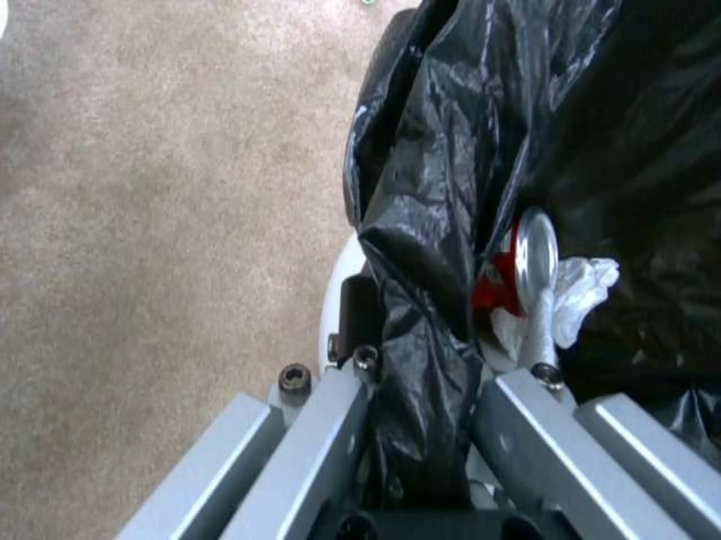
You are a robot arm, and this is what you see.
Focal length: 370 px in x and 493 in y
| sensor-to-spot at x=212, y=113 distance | 52 cm |
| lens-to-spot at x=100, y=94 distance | 47 cm |
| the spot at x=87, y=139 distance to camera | 45 cm |
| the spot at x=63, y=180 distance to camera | 42 cm |
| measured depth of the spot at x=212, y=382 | 41 cm |
